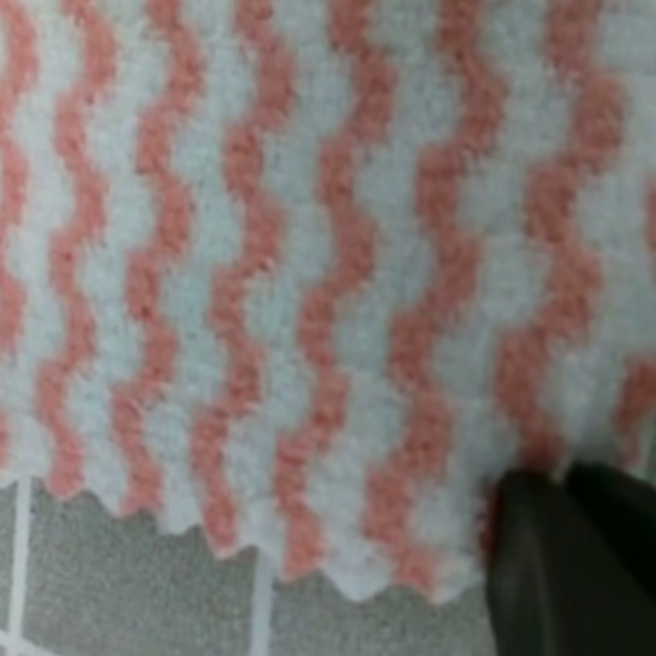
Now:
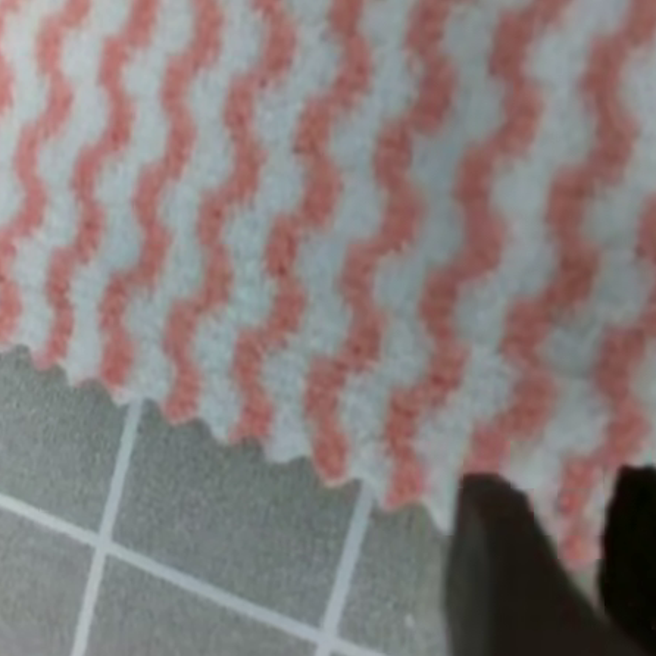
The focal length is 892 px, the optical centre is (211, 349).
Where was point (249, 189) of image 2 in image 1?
[96, 223]
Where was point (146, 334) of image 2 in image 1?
[15, 404]
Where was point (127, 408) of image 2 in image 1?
[15, 487]
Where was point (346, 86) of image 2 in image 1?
[179, 88]
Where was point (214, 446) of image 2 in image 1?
[110, 519]
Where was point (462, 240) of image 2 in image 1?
[333, 247]
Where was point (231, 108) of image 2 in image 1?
[61, 133]
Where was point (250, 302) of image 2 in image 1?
[118, 352]
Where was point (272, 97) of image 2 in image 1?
[103, 114]
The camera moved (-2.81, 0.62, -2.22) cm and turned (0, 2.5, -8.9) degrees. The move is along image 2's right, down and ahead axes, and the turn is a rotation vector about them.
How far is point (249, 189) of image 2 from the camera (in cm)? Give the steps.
Match in image 1: (96, 223)
Lens distortion: small
With the camera's turn undone = (96, 223) rotated by (0, -2.5, 8.9) degrees = (77, 203)
Shift in x = 77 - 249 = -172 px
Pixels from centre = 77 - 211 = -134 px
Depth = (focal length * move right - pixels from centre * move ahead) / shift = (892 * (-2.81) - (-134) * (-2.22)) / (-172) = (-2506.52 - 297.48) / (-172) = -2804 / (-172) = 16.3 cm
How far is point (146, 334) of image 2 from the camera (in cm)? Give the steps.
Match in image 1: (15, 404)
Lens distortion: small
With the camera's turn undone = (15, 404) rotated by (0, -2.5, 8.9) degrees = (-32, 370)
Shift in x = -32 - 146 = -178 px
Pixels from centre = -32 - 211 = -243 px
Depth = (focal length * move right - pixels from centre * move ahead) / shift = (892 * (-2.81) - (-243) * (-2.22)) / (-178) = (-2506.52 - 539.46) / (-178) = -3045.98 / (-178) = 17.1 cm
